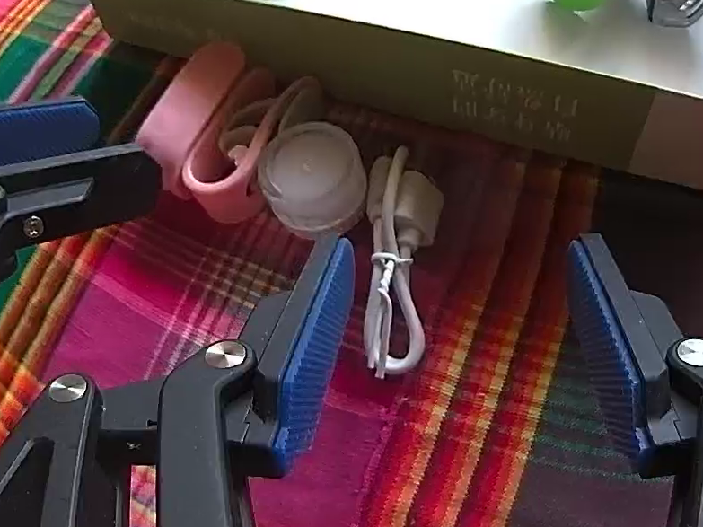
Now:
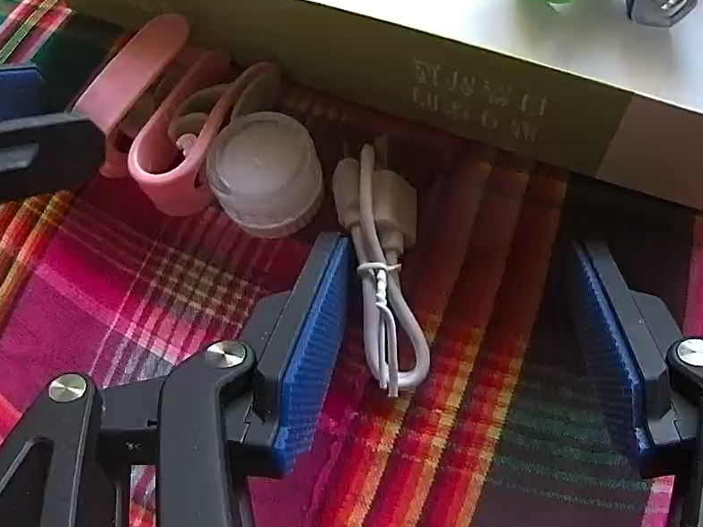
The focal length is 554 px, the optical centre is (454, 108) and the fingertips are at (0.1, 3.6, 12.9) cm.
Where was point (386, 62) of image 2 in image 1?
[422, 73]
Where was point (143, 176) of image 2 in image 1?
[196, 185]
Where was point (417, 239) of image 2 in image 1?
[439, 236]
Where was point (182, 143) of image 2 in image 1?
[233, 154]
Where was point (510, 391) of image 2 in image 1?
[549, 374]
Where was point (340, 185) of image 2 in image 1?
[373, 187]
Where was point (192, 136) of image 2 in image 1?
[243, 147]
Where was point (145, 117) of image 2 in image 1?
[197, 133]
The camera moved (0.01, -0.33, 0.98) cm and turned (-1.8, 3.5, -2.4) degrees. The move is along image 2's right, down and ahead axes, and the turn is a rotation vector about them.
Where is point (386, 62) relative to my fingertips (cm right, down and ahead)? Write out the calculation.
In image 1: (422, 73)
Lens distortion: small
With the camera's turn undone = (422, 73) rotated by (1.8, -3.5, 2.4) degrees = (390, 53)
Shift in y = 53 - 62 = -9 px, too small to triangulate
Estimated depth ≈ 13.4 cm
Right of the camera = (x - centre x) · depth / focal length = (386 - 454) · 13.4 / 554 = -1.6 cm
Down from the camera = (y - centre y) · depth / focal length = (62 - 108) · 13.4 / 554 = -1.1 cm
Offset = (right, down, depth) - fingertips = (-1.6, -1.1, 13.4) - (0.1, 3.6, 12.9) = (-1.7, -4.7, 0.5) cm
Would closing now pinch that exact spot? no
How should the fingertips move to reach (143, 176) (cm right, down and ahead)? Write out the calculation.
In image 1: (196, 185)
Lens distortion: too large to triangulate
Estimated depth ≈ 11.9 cm
Right of the camera ≈ -7.6 cm
Down from the camera ≈ 1.7 cm
Offset = (right, down, depth) - fingertips = (-7.6, 1.7, 11.9) - (0.1, 3.6, 12.9) = (-7.7, -1.9, -1.0) cm
Would closing now pinch that exact spot? no
